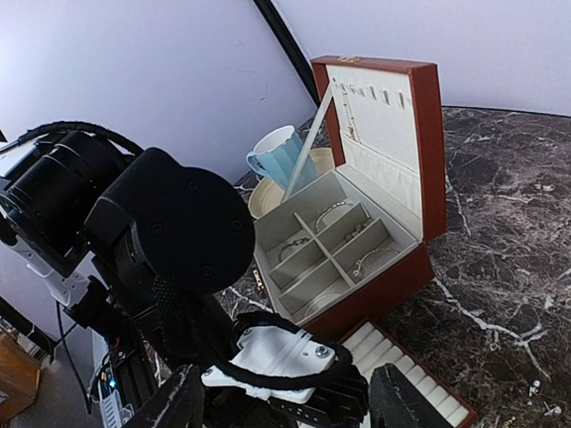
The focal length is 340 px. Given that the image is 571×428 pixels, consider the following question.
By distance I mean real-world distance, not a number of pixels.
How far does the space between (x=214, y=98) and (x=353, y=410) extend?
0.791 metres

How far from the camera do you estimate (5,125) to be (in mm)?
549

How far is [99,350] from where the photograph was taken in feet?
1.904

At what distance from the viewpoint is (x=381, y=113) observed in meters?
0.347

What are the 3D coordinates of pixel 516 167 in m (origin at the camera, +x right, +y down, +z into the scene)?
(0.318, -0.062, 0.390)

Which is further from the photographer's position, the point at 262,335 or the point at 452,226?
the point at 452,226

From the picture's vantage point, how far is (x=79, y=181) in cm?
17.4

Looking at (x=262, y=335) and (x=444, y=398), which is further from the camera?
(x=444, y=398)

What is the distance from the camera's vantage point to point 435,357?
0.933 feet

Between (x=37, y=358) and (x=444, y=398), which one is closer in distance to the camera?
(x=444, y=398)

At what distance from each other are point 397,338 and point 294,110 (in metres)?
0.748

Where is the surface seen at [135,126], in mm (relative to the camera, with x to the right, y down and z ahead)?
(-348, -202, 718)

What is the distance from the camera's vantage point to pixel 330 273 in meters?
0.413

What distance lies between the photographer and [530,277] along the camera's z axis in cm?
28.0

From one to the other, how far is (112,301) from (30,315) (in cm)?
29.7

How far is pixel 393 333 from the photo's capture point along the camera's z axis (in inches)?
13.04

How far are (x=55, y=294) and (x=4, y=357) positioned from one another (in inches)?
13.10

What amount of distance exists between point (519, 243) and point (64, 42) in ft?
2.930

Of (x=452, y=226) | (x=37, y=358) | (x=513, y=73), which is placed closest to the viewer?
(x=452, y=226)

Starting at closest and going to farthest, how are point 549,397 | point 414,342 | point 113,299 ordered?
point 549,397 < point 414,342 < point 113,299

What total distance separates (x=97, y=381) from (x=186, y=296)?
0.556 metres

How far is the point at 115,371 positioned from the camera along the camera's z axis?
0.507 metres

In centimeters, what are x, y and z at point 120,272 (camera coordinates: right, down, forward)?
(-8.5, 3.0, 15.9)
